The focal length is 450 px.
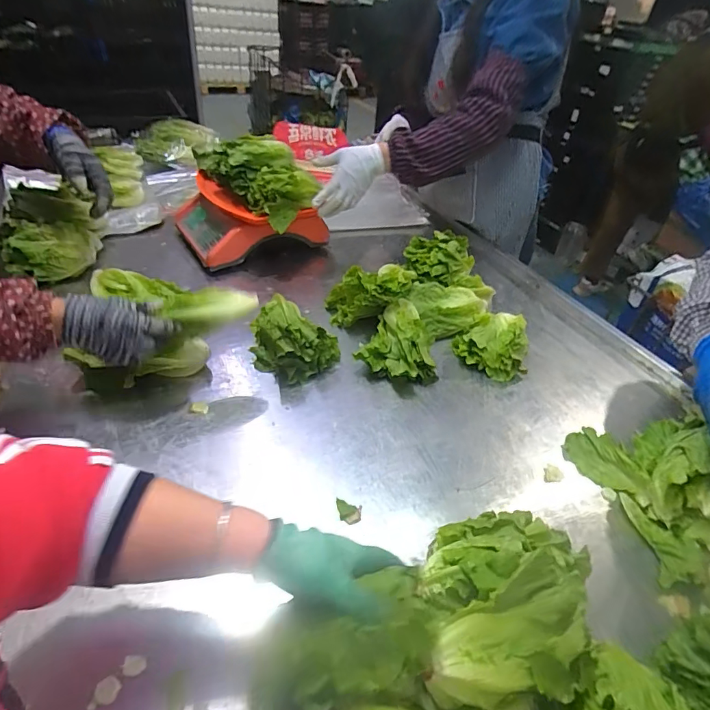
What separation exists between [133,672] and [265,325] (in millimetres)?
485

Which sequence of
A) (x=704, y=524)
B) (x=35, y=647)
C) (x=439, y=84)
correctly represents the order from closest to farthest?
1. (x=35, y=647)
2. (x=704, y=524)
3. (x=439, y=84)

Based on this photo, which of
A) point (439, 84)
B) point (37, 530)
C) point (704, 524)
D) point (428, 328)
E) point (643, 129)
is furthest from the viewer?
point (643, 129)

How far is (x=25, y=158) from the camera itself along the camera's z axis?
831 mm

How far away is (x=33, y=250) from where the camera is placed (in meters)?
0.844

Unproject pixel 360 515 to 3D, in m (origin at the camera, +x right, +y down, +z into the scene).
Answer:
(0.007, 0.202, 0.576)

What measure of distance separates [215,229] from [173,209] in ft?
0.812

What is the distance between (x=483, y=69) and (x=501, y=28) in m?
0.080

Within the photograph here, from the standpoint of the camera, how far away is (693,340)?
26.88 inches

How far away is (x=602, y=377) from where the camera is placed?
0.823 m

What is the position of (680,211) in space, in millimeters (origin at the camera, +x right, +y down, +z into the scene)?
(1544, -681, 2105)

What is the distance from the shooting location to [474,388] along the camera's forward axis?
0.786 meters

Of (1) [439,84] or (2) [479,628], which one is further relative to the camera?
(1) [439,84]

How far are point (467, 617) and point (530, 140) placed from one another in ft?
3.520

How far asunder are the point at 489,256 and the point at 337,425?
0.756m

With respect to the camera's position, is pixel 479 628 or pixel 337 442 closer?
pixel 479 628

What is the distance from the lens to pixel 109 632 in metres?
0.456

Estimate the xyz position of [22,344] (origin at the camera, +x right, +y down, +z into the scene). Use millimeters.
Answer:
(-400, -14, 553)

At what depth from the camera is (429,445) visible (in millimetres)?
675

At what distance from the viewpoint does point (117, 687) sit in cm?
42.3

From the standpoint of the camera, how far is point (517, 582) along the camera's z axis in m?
0.432

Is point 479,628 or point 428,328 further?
point 428,328

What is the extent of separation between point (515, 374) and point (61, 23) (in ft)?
7.156
